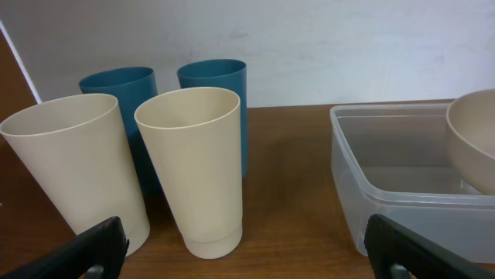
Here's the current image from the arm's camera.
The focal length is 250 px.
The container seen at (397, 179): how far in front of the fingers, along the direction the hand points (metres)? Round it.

0.23 m in the pointing direction.

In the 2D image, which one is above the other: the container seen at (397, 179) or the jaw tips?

In the 2D image, the container seen at (397, 179) is above the jaw tips.

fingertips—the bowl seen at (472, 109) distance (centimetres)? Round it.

32 cm away.

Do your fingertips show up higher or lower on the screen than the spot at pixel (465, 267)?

In the picture, the fingertips appear higher than the spot at pixel (465, 267).

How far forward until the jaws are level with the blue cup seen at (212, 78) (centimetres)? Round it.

21 cm forward.

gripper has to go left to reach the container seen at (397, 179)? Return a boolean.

False

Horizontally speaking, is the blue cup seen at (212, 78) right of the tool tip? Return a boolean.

False

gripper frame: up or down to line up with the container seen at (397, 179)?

Move the gripper down.

